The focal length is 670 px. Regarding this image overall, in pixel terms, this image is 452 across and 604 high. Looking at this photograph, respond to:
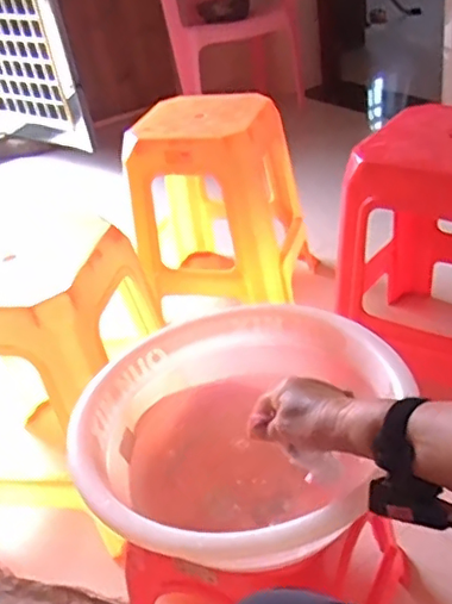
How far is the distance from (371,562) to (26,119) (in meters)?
2.222

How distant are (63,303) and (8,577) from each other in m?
0.486

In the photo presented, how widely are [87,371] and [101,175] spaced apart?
1.428m

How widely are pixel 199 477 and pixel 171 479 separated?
3.3 cm

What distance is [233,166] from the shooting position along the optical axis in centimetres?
139.0

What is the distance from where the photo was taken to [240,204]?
4.713 feet

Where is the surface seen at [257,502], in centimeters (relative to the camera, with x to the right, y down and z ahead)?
(3.7, 23.0, 77.1)

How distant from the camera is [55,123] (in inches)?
100.88

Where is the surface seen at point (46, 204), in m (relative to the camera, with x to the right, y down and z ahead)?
(-0.591, -0.323, 2.285)

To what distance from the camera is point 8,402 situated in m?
1.425

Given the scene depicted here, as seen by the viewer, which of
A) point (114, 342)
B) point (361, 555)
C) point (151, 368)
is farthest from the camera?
point (114, 342)

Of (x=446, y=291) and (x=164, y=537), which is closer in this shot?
(x=164, y=537)

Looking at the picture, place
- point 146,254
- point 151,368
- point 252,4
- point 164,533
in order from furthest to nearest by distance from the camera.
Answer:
point 252,4 → point 146,254 → point 151,368 → point 164,533

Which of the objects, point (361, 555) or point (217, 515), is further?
point (361, 555)

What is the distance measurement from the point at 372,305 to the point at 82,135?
1365mm

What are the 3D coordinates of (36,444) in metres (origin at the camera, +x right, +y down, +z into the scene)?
(-0.394, 0.298, 1.428)

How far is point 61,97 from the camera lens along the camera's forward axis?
2501 millimetres

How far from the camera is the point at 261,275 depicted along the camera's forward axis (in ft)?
4.954

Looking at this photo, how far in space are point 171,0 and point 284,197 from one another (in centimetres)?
112.1

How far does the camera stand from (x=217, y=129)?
143.1 cm

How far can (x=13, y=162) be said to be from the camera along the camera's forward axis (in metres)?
2.692

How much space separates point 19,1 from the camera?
7.732 feet
